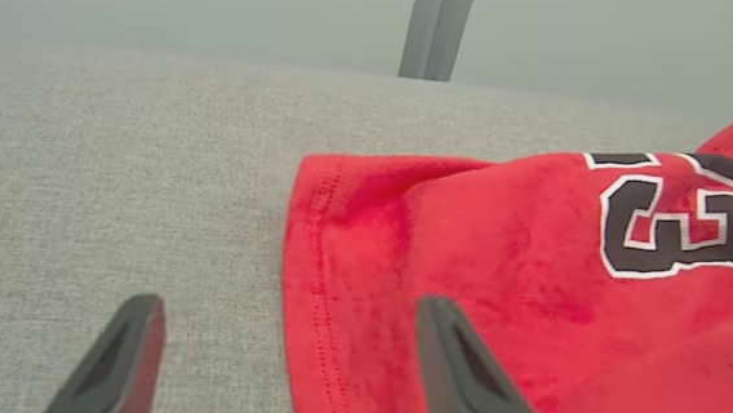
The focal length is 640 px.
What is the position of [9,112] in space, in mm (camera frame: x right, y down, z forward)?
(-191, -52, 319)

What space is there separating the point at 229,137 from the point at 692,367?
231 millimetres

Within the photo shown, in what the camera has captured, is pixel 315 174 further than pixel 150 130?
No

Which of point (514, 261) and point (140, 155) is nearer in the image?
point (514, 261)

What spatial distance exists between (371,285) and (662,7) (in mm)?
707

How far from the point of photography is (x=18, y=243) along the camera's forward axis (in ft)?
0.771

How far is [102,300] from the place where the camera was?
219 mm

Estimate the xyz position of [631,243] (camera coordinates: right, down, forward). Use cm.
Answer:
(10.8, 1.6, 27.7)

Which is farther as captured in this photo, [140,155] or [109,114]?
[109,114]

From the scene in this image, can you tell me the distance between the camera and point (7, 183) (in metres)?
0.265

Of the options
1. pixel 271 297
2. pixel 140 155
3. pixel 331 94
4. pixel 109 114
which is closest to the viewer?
pixel 271 297

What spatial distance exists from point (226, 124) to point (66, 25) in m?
0.476

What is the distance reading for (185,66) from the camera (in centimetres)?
41.0

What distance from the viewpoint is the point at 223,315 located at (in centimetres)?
22.6

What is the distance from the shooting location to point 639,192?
0.902 ft

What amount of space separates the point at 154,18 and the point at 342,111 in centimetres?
43.1

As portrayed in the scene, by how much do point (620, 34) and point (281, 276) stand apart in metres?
0.700

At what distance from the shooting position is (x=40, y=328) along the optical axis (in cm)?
20.3

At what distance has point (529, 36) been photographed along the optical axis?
807mm

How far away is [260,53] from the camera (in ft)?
2.479

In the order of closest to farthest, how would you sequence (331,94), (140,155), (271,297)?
(271,297), (140,155), (331,94)

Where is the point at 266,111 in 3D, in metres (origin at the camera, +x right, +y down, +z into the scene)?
(-0.059, -0.055, 0.369)

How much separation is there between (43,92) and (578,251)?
293 mm
